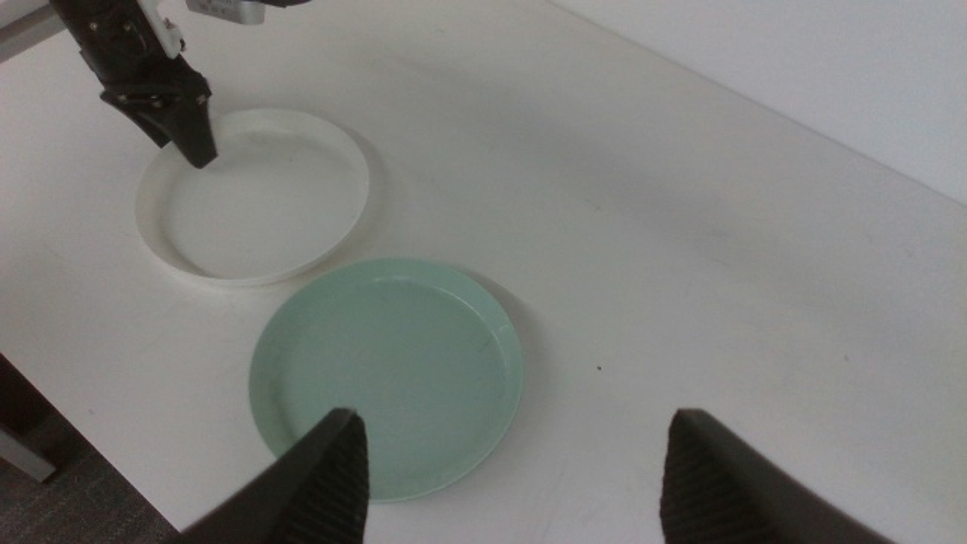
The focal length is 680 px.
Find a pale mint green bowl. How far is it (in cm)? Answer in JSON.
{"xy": [390, 342], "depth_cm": 49.6}
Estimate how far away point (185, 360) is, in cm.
48.7
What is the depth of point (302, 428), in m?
0.455
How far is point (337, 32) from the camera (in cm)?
71.2
